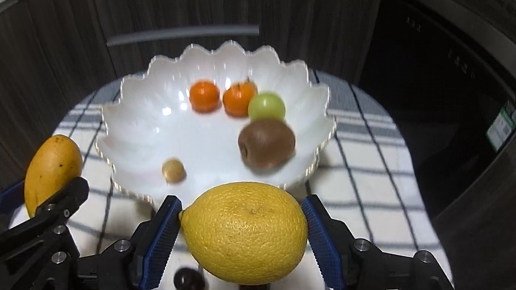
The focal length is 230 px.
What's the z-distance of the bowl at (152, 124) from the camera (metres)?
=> Depth: 0.315 metres.
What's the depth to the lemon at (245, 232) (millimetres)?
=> 87 millimetres from the camera.
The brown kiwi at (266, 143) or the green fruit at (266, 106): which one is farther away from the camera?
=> The green fruit is further.
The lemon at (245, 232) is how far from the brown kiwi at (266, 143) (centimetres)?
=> Close to 15.9 centimetres.
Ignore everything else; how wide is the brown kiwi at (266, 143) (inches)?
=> About 2.4 inches.
